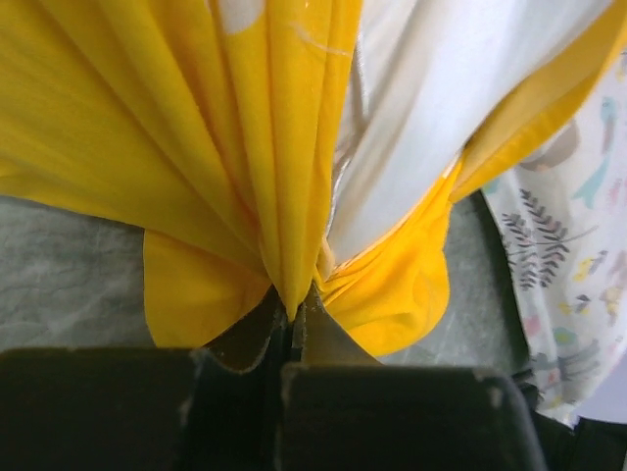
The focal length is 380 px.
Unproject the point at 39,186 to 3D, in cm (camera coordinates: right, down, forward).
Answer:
(-9.6, -1.8, 13.4)

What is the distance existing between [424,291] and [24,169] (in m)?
0.184

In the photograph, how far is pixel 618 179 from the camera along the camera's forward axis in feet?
0.977

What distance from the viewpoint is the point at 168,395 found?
32 mm

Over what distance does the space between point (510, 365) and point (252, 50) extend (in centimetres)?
45.3

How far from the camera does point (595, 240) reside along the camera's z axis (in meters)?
0.318

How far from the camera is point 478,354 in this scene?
38.5 cm

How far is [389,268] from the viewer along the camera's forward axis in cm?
18.7

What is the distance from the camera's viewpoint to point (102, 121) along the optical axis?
12.3cm

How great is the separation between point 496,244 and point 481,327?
8.3cm

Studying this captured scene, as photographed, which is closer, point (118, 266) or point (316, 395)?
point (316, 395)

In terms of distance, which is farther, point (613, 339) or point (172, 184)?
point (613, 339)

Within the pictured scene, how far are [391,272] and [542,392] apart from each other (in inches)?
14.02

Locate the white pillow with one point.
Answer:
(441, 109)

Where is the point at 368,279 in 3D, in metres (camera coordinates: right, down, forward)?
(0.027, 0.019, 0.180)

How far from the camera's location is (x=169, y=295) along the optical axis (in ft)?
0.518

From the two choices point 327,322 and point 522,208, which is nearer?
point 327,322

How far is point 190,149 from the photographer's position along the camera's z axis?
119 millimetres
